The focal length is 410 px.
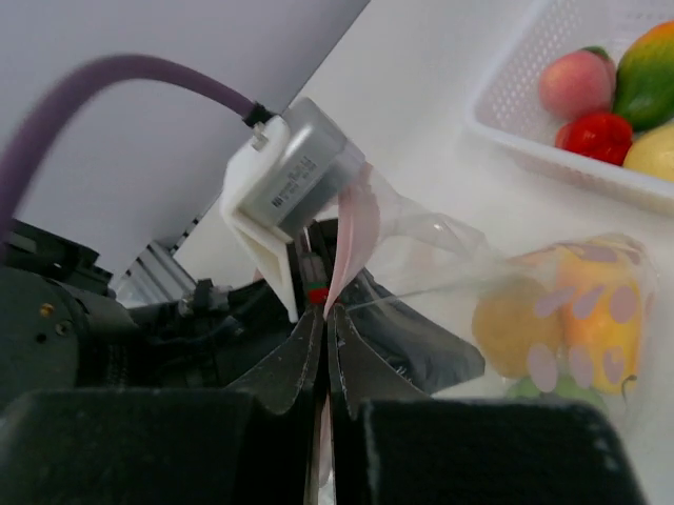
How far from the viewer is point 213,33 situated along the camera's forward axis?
667mm

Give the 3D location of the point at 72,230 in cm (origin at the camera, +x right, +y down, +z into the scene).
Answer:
(-43.6, -4.1, 67.3)

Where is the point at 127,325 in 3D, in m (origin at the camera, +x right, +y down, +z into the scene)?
(-0.081, 0.027, 0.159)

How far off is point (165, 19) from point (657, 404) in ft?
2.502

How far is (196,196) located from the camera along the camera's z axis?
78.7cm

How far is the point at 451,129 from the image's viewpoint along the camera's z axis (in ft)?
1.814

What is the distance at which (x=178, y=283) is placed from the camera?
0.682 meters

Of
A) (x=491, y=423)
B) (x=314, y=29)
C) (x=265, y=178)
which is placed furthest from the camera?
(x=314, y=29)

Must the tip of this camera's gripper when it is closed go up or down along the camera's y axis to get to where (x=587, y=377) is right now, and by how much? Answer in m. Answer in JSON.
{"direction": "down", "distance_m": 0.082}

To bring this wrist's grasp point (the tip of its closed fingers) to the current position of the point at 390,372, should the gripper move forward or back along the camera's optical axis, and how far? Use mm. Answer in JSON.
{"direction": "back", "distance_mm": 62}

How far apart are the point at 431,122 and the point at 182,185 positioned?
18.03 inches

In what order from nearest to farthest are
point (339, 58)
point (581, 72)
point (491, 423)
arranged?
point (491, 423) → point (581, 72) → point (339, 58)

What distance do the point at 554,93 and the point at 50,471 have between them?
1.663ft

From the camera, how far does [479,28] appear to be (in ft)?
1.982

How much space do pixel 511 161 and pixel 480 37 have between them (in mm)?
231

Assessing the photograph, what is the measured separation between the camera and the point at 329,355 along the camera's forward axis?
0.098 m

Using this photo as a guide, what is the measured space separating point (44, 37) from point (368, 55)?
1.541 feet

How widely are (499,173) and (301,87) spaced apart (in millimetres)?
469

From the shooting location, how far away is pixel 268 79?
2.526 feet

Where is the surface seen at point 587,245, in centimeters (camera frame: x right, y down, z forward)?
(24.1, -1.0, 39.5)

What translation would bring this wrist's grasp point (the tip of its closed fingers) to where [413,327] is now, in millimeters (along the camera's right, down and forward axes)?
(38, 12, 38)

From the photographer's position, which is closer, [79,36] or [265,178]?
[265,178]

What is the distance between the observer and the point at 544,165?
0.433 meters

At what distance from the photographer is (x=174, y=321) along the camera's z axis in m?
0.180

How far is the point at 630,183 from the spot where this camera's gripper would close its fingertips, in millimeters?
301

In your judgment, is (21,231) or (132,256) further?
(132,256)
